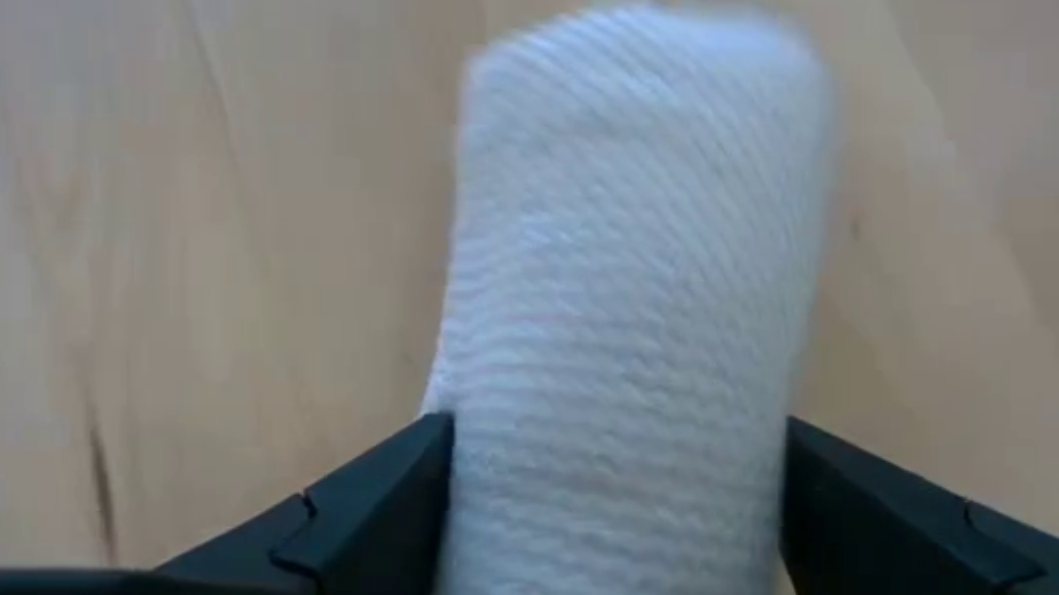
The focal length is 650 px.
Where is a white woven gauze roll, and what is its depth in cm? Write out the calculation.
Position in the image: (648, 147)
Endpoints: (442, 331), (791, 376)
Size in the image = sqrt((791 - 442)**2 + (376 - 331)**2) = 352 px
Physical size ~ 5.6 cm
Depth = focal length * physical size / size in the image = 650 * 5.6 / 352 = 10.3 cm
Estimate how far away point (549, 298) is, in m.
0.096
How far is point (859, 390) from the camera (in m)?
0.130
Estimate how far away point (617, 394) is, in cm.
9.1
